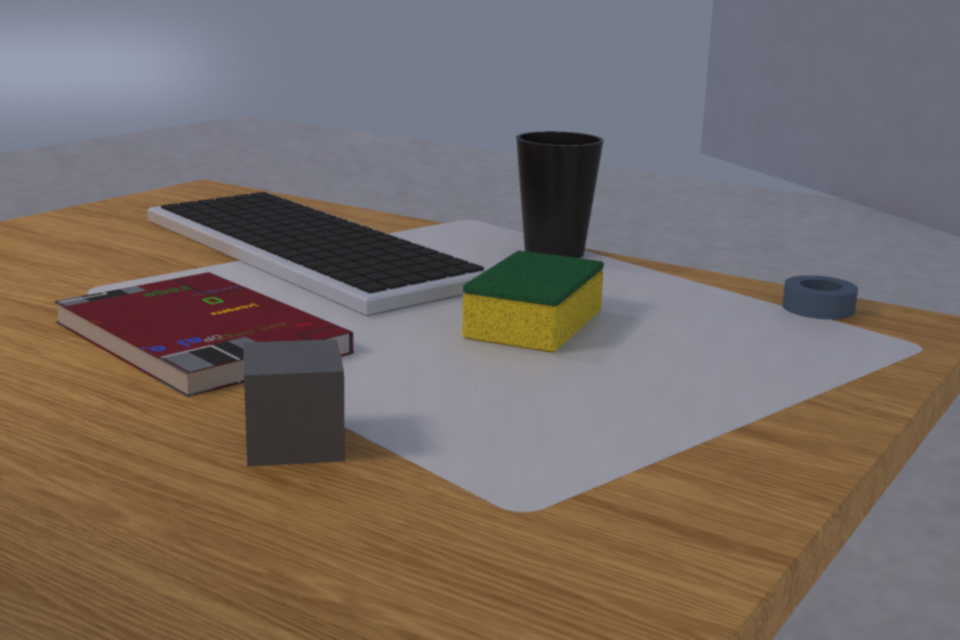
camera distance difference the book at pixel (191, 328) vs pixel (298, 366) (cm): 16.3
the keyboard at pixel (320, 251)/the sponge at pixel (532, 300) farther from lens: keyboard
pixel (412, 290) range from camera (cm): 89.8
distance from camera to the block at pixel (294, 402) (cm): 62.4
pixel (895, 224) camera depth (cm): 479.1
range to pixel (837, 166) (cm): 524.3
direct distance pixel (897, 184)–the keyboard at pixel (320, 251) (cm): 436.2
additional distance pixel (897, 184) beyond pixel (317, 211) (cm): 378.8
